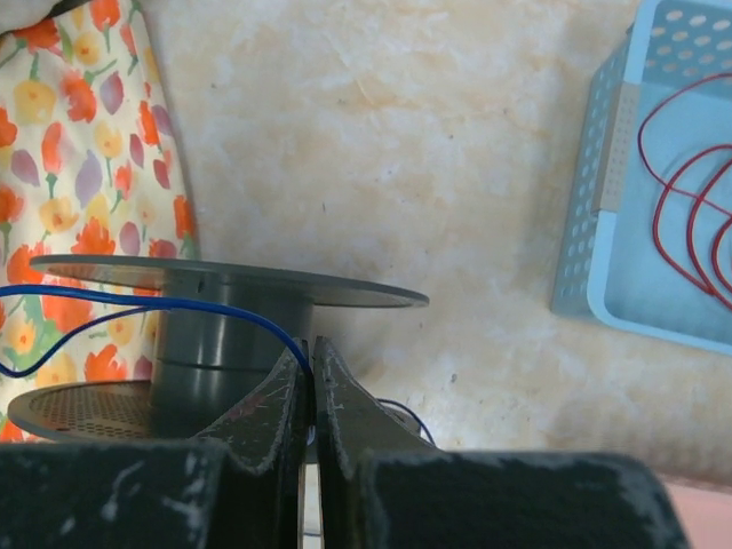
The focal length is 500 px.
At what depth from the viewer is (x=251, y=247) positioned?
36.5cm

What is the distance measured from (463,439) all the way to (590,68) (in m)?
0.300

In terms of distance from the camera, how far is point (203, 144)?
371 millimetres

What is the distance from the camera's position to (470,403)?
36.3 centimetres

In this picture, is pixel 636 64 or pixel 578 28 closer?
pixel 636 64

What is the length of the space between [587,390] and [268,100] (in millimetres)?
322

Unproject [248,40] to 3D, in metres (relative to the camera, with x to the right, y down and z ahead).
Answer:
(-0.092, -0.184, 0.382)

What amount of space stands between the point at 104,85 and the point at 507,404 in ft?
1.237

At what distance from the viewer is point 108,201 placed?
1.171 feet

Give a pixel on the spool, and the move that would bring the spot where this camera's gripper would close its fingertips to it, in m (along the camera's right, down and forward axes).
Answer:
(219,331), offset (-0.051, 0.004, 0.073)

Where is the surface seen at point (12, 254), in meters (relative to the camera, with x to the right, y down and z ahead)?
(-0.259, -0.015, 0.339)

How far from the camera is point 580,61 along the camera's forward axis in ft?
1.304

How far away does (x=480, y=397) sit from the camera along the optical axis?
36.4 cm

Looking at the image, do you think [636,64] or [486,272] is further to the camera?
[486,272]

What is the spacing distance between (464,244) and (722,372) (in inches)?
8.18

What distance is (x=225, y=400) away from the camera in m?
0.220

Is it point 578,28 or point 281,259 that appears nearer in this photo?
point 281,259

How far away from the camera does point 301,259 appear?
1.201ft
